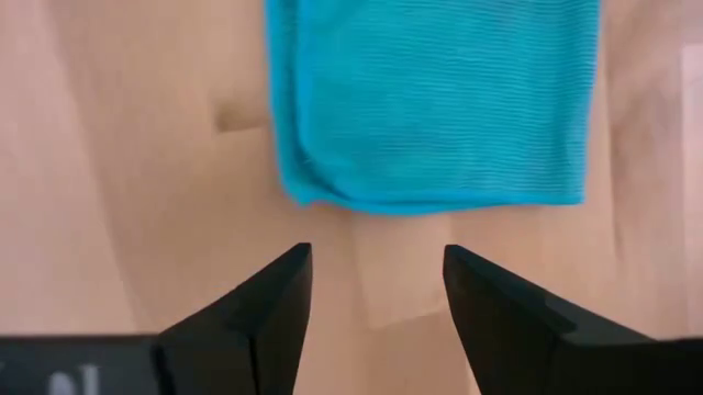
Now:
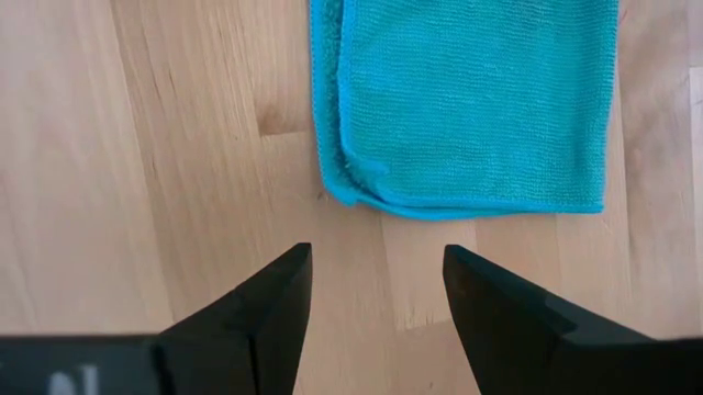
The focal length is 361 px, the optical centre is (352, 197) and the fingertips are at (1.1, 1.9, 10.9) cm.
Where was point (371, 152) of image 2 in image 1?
[334, 146]
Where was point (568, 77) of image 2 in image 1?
[548, 60]
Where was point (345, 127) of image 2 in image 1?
[304, 121]
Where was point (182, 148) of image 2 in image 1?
[134, 147]
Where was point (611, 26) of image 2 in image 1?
[594, 3]
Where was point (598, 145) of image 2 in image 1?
[579, 132]
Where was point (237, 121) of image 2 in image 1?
[191, 117]
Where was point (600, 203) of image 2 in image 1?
[581, 194]
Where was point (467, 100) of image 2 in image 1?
[439, 87]
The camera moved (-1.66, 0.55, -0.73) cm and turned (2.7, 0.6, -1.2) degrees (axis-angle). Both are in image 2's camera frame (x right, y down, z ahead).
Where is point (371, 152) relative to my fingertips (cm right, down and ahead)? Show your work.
Match in image 1: (334, 146)
Lens distortion: small
Corrected for the turn = (334, 146) rotated by (-2.7, -0.6, 1.2) degrees = (331, 163)
Shift in x = 331 - 371 = -40 px
Pixels from centre = 331 - 352 = -21 px
Depth = (focal length * move right - pixels from centre * move ahead) / shift = (361 * (-1.66) - (-21) * (-0.73)) / (-40) = (-599.26 - 15.33) / (-40) = -614.59 / (-40) = 15.4 cm
Right of the camera = (x - centre x) * depth / focal length = (371 - 352) * 15.4 / 361 = 0.8 cm
Down from the camera = (y - centre y) * depth / focal length = (152 - 197) * 15.4 / 361 = -1.9 cm
From the fingertips = (right, down, depth) - fingertips = (0.8, -1.9, 15.4) - (1.1, 1.9, 10.9) = (-0.3, -3.8, 4.5) cm
Would closing now pinch that exact spot? no
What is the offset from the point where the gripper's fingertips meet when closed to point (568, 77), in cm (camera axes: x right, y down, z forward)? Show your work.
Match in image 1: (548, 60)
Lens distortion: small
Corrected for the turn = (548, 60) rotated by (-2.7, -0.6, 1.2) degrees = (543, 84)
Shift in x = 543 - 568 = -25 px
Pixels from centre = 543 - 352 = 191 px
Depth = (focal length * move right - pixels from centre * move ahead) / shift = (361 * (-1.66) - 191 * (-0.73)) / (-25) = (-599.26 - (-139.43)) / (-25) = -459.83 / (-25) = 18.4 cm
Right of the camera ≈ 11.2 cm
Down from the camera ≈ -6.2 cm
From the fingertips = (right, down, depth) - fingertips = (11.2, -6.2, 18.4) - (1.1, 1.9, 10.9) = (10.1, -8.1, 7.5) cm
Would closing now pinch that exact spot? no
